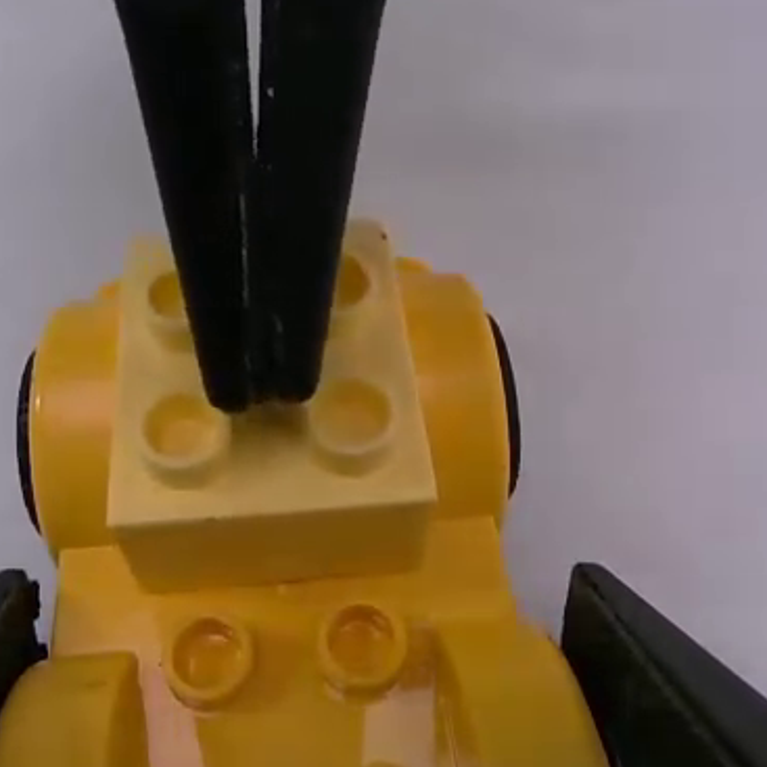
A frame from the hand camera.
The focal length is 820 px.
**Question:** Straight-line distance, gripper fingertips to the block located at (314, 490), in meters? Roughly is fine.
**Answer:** 0.03

